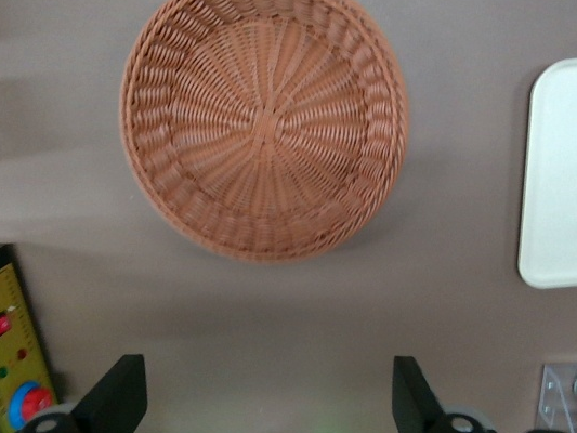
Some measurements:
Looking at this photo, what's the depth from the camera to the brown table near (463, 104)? approx. 0.458 m
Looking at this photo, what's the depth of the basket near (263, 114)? approx. 0.464 m
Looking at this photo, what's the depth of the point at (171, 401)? approx. 0.617 m
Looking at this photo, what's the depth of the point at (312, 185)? approx. 0.484 m
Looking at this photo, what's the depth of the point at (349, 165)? approx. 0.473 m
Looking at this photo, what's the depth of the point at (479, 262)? approx. 0.515 m
